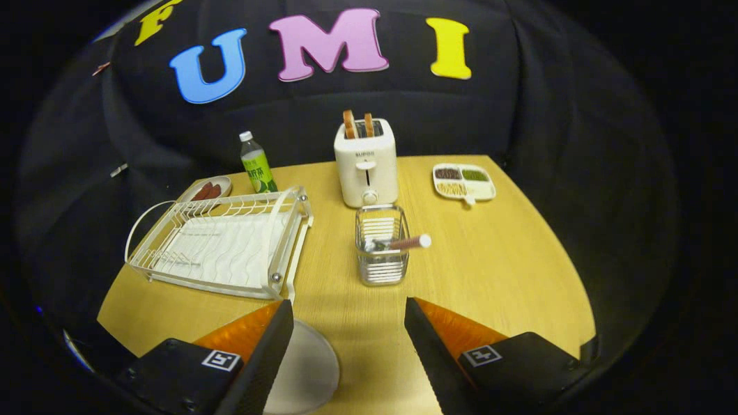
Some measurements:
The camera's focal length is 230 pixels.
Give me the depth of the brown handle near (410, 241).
24.4 cm or so.
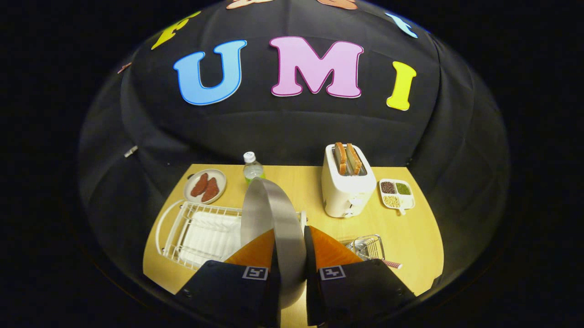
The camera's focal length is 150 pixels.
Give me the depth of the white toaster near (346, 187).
33.9 cm or so.
